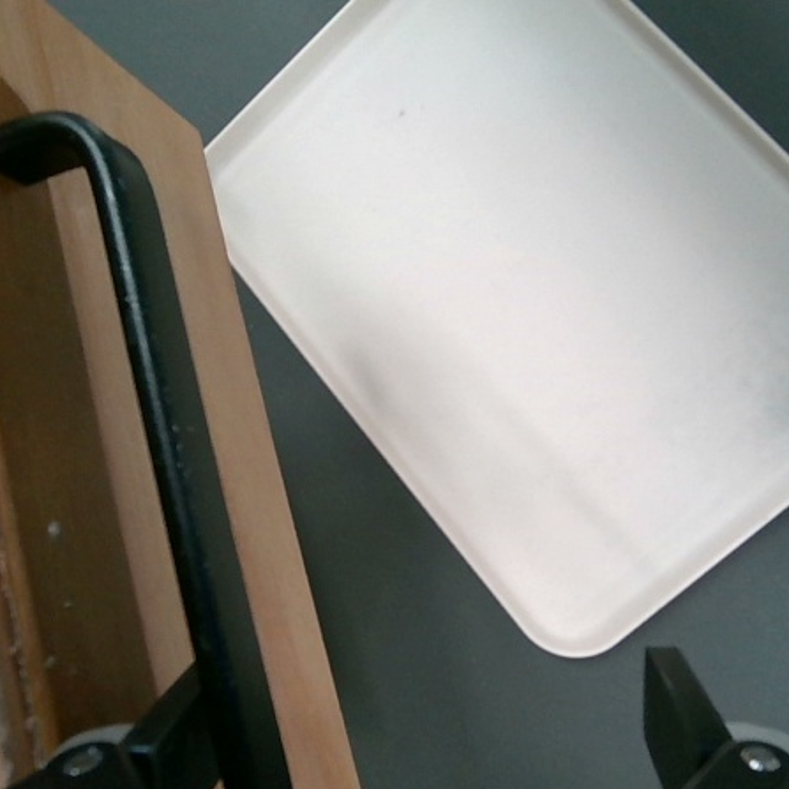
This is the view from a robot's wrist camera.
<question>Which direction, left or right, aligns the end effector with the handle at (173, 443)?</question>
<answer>left</answer>
